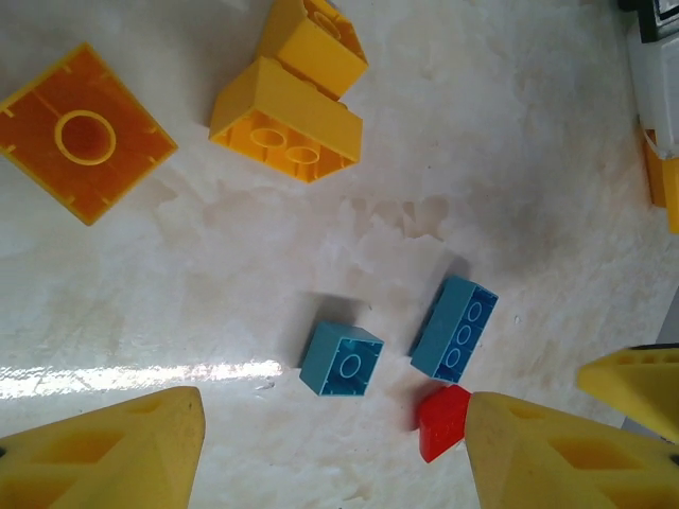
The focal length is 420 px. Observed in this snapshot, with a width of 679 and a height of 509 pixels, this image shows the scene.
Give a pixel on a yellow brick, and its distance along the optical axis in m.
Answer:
[289,127], 0.140 m

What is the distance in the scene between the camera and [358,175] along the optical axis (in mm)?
207

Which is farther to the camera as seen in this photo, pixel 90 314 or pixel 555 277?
pixel 555 277

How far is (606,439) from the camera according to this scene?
0.229ft

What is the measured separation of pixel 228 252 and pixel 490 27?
192mm

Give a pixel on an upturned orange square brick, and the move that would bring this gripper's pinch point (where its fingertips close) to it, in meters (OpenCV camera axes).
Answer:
[85, 143], offset (-0.064, -0.064, 0.012)

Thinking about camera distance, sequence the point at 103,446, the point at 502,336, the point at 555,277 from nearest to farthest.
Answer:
the point at 103,446 < the point at 502,336 < the point at 555,277

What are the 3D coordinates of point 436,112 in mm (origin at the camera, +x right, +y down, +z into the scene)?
(57, -79, 226)

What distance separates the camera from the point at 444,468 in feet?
1.125

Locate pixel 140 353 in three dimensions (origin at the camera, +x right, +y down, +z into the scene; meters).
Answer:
(-0.077, 0.039, 0.168)

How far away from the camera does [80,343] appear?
0.503 feet

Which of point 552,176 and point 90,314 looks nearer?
point 90,314

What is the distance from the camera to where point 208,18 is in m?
0.148

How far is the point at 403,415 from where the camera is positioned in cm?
28.8

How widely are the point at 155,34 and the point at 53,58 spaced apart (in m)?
0.032

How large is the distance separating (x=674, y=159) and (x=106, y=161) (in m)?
0.442

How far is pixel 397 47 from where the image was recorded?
0.654 ft

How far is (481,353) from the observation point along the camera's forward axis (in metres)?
0.326

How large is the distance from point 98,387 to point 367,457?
0.183 metres
